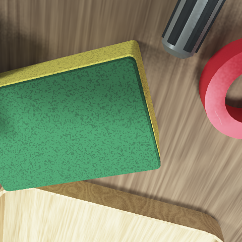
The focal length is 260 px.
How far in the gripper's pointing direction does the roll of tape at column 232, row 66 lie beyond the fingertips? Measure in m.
about 0.048 metres

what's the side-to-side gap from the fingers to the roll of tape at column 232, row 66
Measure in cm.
5.0 centimetres right

